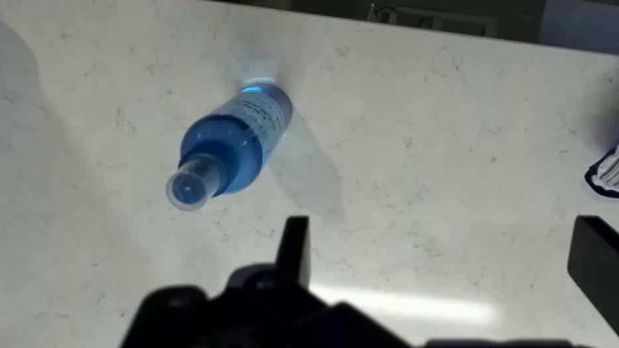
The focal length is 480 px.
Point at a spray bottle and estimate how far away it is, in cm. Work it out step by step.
Pixel: (238, 133)
Endpoints: (204, 116), (253, 180)
Apparent size = √((253 - 204)² + (180 - 116)²) = 81 px
Actual size ≈ 4.5 cm
Depth = focal length · actual size / apparent size = 480 · 4.5 / 81 = 26.7 cm
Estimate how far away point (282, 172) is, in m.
0.428
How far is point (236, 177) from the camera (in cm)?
25.9
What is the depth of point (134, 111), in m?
0.408
